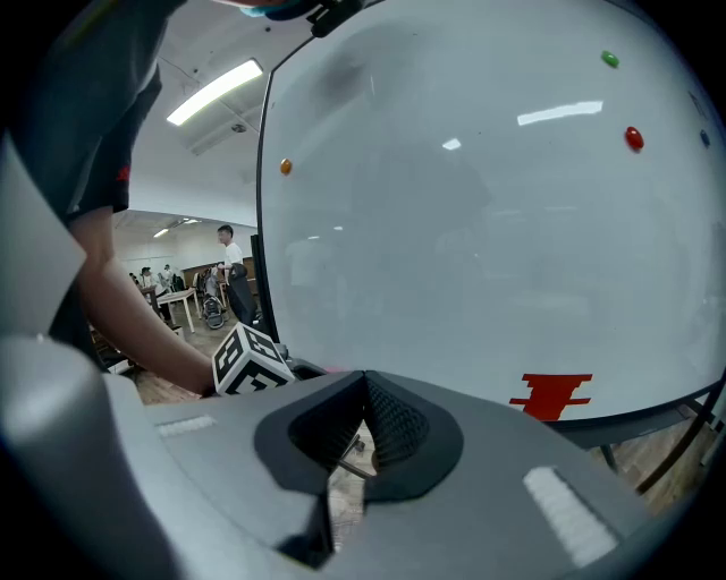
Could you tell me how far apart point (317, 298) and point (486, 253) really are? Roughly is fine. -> Best guess: 27 cm.
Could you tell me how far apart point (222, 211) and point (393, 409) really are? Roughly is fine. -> Best guess: 437 cm.
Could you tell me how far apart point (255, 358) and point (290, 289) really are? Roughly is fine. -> Best guess: 21 cm.
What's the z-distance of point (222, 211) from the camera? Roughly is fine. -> Its depth is about 278 cm.
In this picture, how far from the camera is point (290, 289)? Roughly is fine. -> Around 34 cm.
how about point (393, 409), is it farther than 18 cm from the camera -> no
